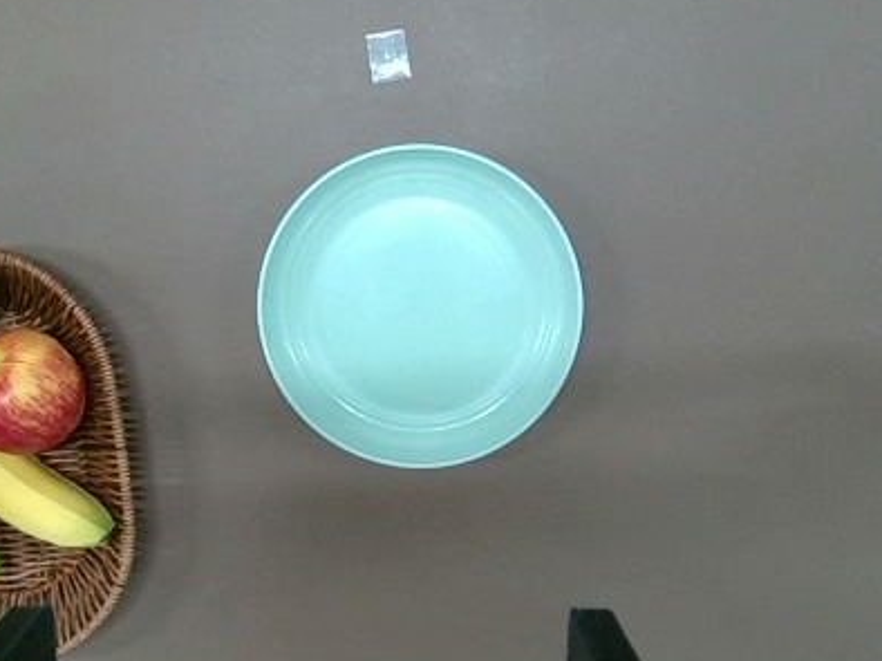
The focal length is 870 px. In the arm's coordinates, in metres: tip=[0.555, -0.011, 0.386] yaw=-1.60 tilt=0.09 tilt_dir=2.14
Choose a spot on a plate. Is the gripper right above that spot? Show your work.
Plate: pixel (419, 283)
Where the gripper would land: (399, 312)
Error right in the image ≈ 0.013 m
Error up in the image ≈ 0.017 m
Image right, in the arm's axes = (cos(yaw), sin(yaw)) = (cos(-1.60), sin(-1.60)) = (-0.029, -1.000)
Image up, in the arm's axes = (-sin(yaw), cos(yaw)) = (1.000, -0.029)
Move = error right × image right + error up × image up = 0.013 × (-0.029, -1.000) + 0.017 × (1.000, -0.029) = (0.017, -0.013) m
Goal = tip + move = (0.555, -0.011) + (0.017, -0.013) = (0.572, -0.024) m
Length of the move = √(0.017² + (-0.013)²) = 0.021 m
Lined up (within 0.02 m)? 0.021 ≥ 0.02, so no
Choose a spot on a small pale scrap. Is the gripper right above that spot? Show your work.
Small pale scrap: pixel (390, 63)
Where the gripper would land: (399, 312)
Error right in the image ≈ -0.002 m
Error up in the image ≈ 0.153 m
Image right, in the arm's axes = (cos(yaw), sin(yaw)) = (cos(-1.60), sin(-1.60)) = (-0.029, -1.000)
Image up, in the arm's axes = (-sin(yaw), cos(yaw)) = (1.000, -0.029)
Move = error right × image right + error up × image up = -0.002 × (-0.029, -1.000) + 0.153 × (1.000, -0.029) = (0.153, -0.002) m
Goal = tip + move = (0.555, -0.011) + (0.153, -0.002) = (0.708, -0.013) m
Length of the move = √(0.153² + (-0.002)²) = 0.153 m
Lined up (within 0.02 m)? 0.153 ≥ 0.02, so no
